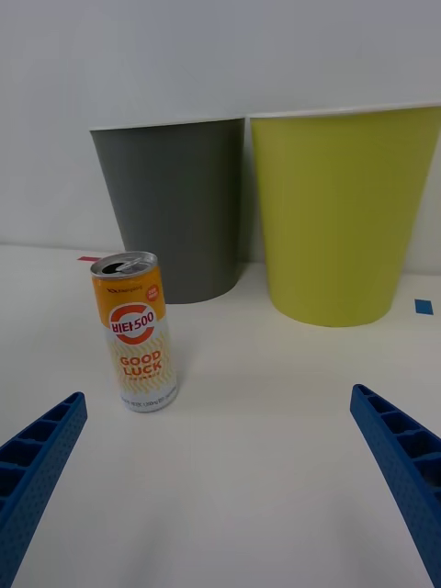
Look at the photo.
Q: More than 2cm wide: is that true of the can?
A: Yes.
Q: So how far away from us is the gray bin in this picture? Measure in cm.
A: About 42.7cm.
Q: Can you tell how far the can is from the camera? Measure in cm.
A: About 27.7cm.
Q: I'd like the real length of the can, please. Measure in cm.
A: About 14.0cm.
